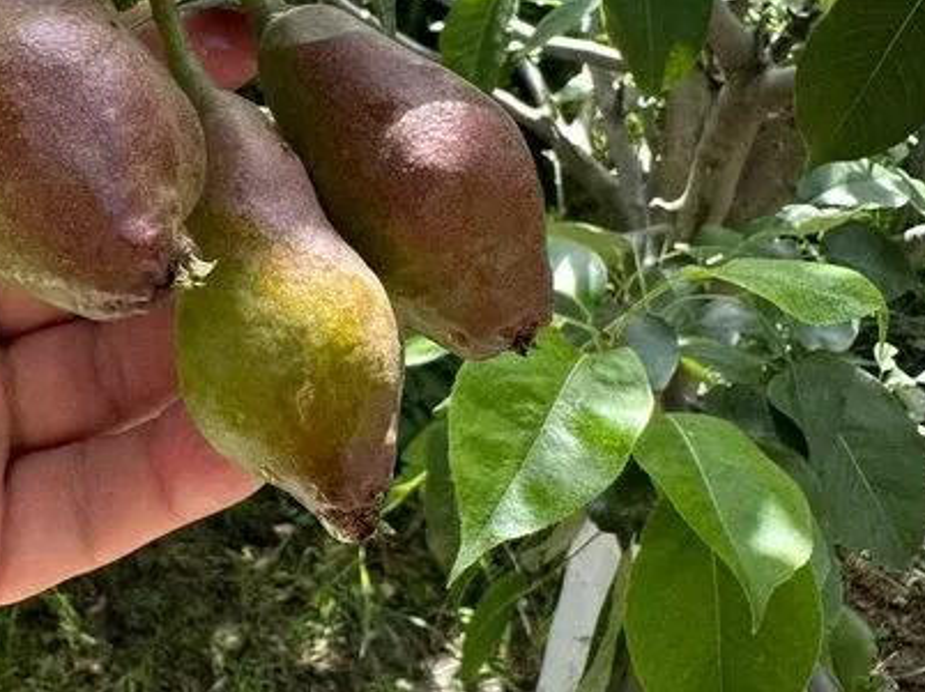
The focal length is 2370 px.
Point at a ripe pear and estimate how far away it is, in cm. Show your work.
Location: (288, 332)
Edges: (219, 93), (343, 539)
Size in the image = √((343 − 219)² + (539 − 93)²) = 463 px
Real size ≈ 7.4 cm
Depth = focal length × real size / size in the image = 2370 × 7.4 / 463 = 37.9 cm
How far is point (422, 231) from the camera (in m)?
0.39
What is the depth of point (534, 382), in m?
0.48
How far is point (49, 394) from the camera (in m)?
0.59
